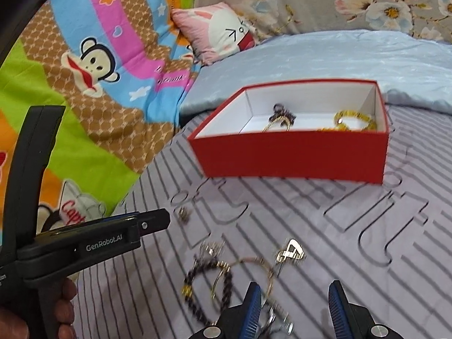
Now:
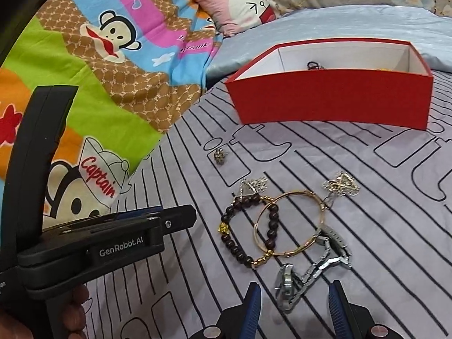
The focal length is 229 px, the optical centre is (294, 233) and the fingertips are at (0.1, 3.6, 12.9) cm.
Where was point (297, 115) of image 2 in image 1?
[256, 172]
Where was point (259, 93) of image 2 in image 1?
[221, 151]
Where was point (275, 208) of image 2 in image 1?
[229, 275]
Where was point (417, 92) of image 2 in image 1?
[372, 149]
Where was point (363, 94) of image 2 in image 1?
[317, 153]
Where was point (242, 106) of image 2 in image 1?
[205, 162]
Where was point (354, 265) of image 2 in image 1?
[295, 331]
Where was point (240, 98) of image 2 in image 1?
[203, 155]
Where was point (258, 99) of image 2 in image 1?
[220, 156]
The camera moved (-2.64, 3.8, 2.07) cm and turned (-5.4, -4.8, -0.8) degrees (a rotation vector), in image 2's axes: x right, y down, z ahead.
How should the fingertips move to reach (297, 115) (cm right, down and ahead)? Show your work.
Same point in image 1: (256, 172)
Lens distortion: too large to triangulate
Depth by eye ≈ 23.9 cm
Right of the camera ≈ 0.4 cm
Down from the camera ≈ -13.6 cm
From the fingertips = (right, down, depth) - fingertips = (0.4, -13.6, 23.9) - (0.1, 3.6, 12.9) = (0.3, -17.2, 11.0) cm
Between the fingers? no
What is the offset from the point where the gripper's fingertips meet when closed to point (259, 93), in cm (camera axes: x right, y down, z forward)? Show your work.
Same point in image 1: (221, 151)
Lens distortion: too large to triangulate
Depth by eye ≈ 22.1 cm
Right of the camera ≈ -3.8 cm
Down from the camera ≈ -15.8 cm
From the fingertips = (right, down, depth) - fingertips = (-3.8, -15.8, 22.1) - (0.1, 3.6, 12.9) = (-3.9, -19.4, 9.2) cm
Between the fingers? no
